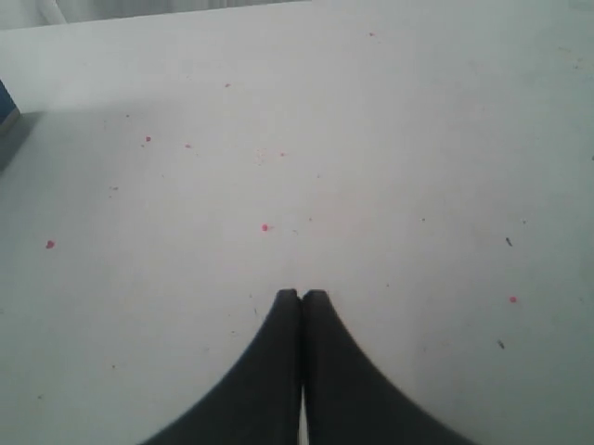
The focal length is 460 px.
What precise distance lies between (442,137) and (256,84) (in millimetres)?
205

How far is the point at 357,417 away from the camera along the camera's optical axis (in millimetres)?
65

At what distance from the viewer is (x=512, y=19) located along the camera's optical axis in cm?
53.0

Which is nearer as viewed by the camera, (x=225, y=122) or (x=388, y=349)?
(x=388, y=349)

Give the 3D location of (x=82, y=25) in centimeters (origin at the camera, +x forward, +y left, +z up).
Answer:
(67.6, 31.2, 25.8)

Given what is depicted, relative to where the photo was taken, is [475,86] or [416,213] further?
[475,86]

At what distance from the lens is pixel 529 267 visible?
280 mm

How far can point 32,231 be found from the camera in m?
0.347

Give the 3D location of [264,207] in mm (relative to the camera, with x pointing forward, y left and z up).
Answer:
(342, 23, -4)

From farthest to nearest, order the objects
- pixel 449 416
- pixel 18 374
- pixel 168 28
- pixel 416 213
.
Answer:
pixel 168 28, pixel 416 213, pixel 18 374, pixel 449 416

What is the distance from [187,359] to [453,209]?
0.201 meters

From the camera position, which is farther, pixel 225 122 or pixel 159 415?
pixel 225 122

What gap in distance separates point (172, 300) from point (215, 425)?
23.6 cm

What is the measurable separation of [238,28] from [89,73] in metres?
0.195

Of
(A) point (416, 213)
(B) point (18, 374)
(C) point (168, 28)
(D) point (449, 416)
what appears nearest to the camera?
(D) point (449, 416)

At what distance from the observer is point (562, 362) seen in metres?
0.235

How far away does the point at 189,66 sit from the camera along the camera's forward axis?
53.6 centimetres

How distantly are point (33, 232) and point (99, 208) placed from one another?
49 millimetres

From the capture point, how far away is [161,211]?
1.148 ft

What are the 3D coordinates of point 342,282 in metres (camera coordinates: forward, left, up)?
(0.285, -0.029, -0.050)

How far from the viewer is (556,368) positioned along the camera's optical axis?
233mm

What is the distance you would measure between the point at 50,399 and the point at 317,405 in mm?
231

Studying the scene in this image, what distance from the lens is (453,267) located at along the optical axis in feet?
0.934
